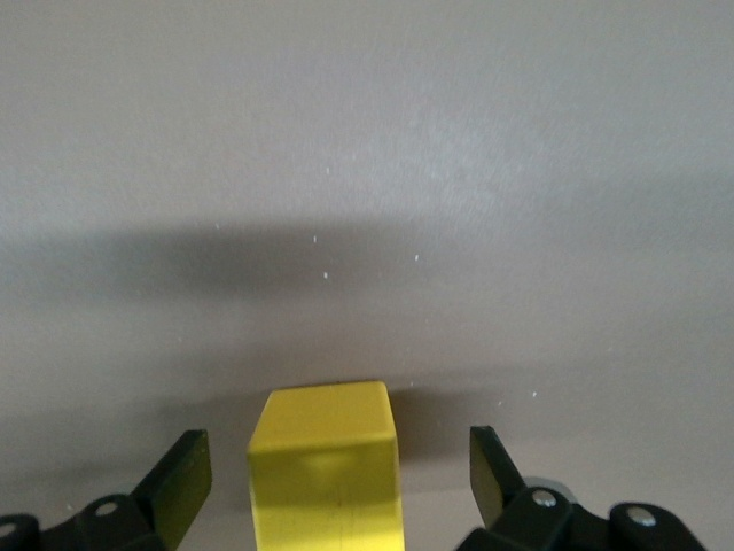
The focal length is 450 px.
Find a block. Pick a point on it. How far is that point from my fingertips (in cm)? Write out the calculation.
Where the fingertips would meet: pixel (340, 439), depth: about 16.4 cm
Block: pixel (327, 464), depth: about 14.2 cm
Ahead = object depth - fingertip depth = 14.2 - 16.4 = -2.2 cm
Right of the fingertips: about -0.3 cm
Down from the fingertips: about 0.0 cm
Total distance = sqrt(ahead^2 + right^2 + down^2) = sqrt((-2.2)^2 + (-0.3)^2 + 0.0^2) = 2.2 cm
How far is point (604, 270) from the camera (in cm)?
18.6
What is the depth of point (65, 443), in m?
0.187
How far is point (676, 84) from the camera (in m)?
0.178
